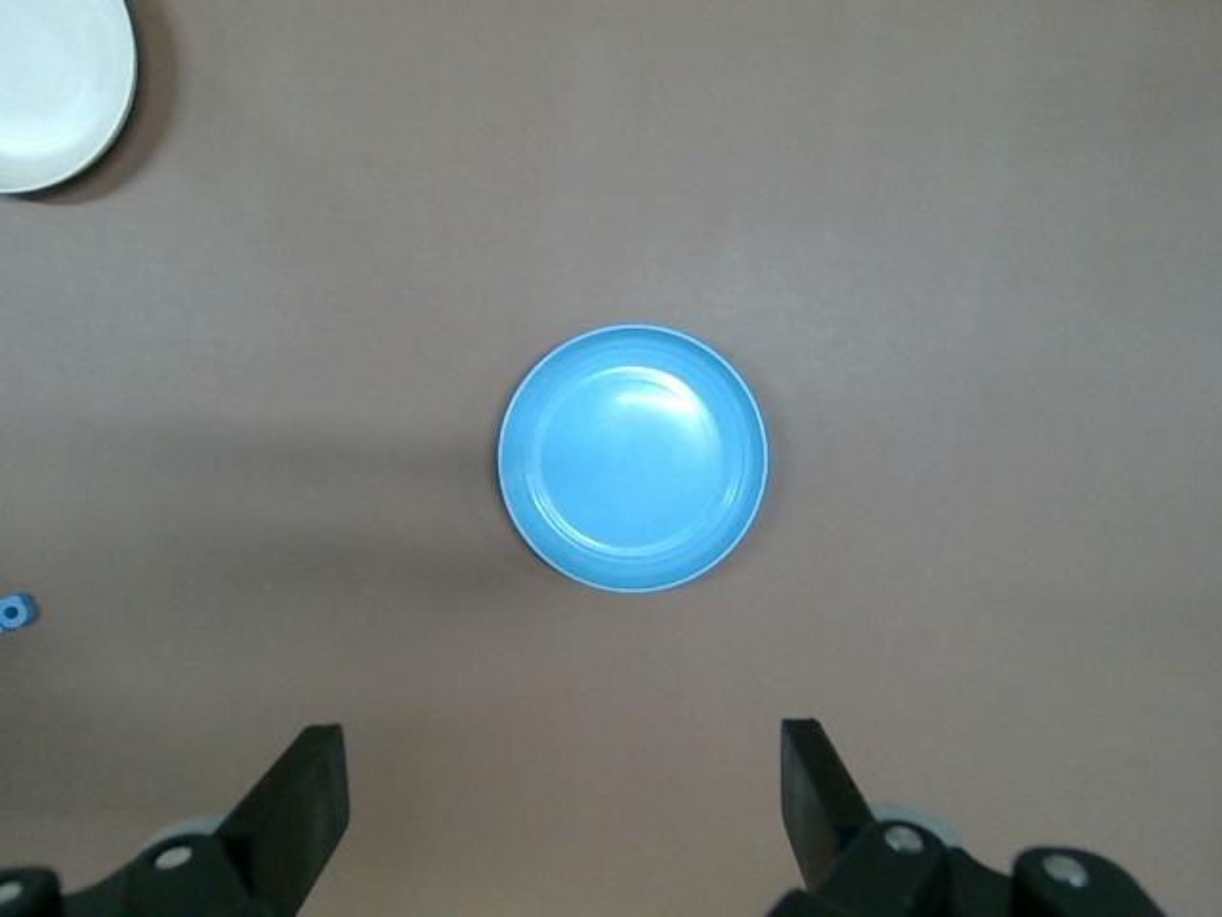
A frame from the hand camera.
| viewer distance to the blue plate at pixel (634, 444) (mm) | 560 |
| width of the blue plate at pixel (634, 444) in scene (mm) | 198 |
